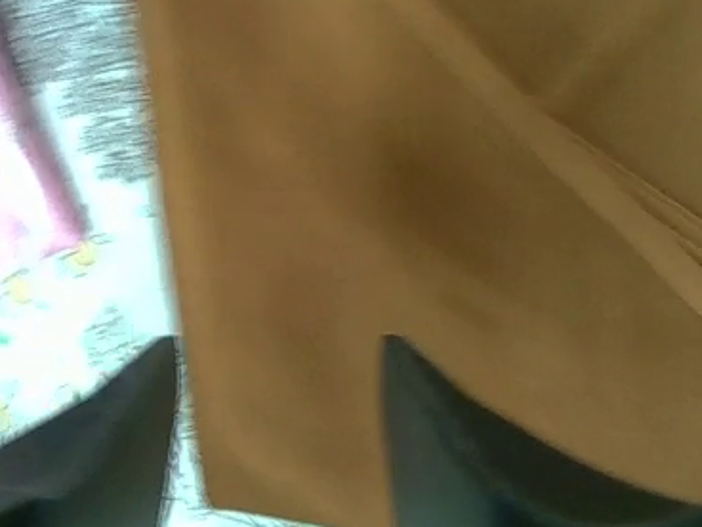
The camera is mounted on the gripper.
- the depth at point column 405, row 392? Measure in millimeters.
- about 121 millimeters
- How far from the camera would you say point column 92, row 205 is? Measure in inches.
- about 9.4 inches
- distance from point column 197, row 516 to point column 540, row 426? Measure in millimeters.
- about 128 millimeters
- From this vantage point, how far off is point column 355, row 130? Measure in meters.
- about 0.196 meters
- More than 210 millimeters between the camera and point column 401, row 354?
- nope
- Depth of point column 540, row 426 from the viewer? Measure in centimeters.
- about 20.8 centimeters
